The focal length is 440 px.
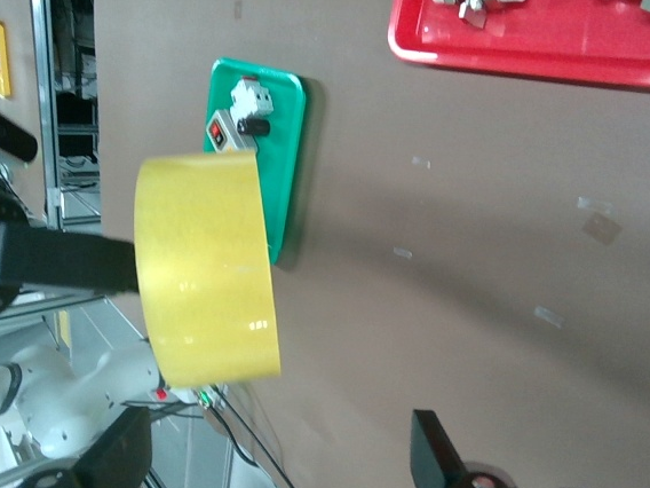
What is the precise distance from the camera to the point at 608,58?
429 mm

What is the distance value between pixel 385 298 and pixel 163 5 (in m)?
0.83

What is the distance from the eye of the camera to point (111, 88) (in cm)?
126.1

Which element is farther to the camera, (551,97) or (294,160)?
(294,160)

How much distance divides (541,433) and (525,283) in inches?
7.21

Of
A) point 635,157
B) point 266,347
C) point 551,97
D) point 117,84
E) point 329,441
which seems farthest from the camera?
point 117,84

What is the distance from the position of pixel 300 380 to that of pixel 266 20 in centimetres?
65.0

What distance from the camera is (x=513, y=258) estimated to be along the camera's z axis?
0.52 meters

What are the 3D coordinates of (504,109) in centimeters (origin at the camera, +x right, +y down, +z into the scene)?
(20.3, -15.2, 50.9)

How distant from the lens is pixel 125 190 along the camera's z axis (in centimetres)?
129.0

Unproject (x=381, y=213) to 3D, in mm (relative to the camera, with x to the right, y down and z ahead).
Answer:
(82, -44, 649)

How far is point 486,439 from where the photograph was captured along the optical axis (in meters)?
0.58

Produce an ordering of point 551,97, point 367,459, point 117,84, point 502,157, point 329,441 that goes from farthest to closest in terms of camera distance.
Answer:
point 117,84 → point 329,441 → point 367,459 → point 502,157 → point 551,97

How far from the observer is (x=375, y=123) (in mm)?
635

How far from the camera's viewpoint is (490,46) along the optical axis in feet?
1.67

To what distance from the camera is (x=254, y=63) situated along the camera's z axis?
80.1 centimetres

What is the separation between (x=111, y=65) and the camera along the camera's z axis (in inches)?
48.71

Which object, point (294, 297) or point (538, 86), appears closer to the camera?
point (538, 86)

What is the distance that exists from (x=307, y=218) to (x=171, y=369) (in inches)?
22.94

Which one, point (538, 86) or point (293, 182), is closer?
point (538, 86)

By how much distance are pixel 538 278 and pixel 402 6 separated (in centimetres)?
36.9

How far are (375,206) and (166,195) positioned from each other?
1.625 feet

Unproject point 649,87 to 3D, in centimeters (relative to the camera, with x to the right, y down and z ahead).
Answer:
(29.7, -14.3, 41.4)
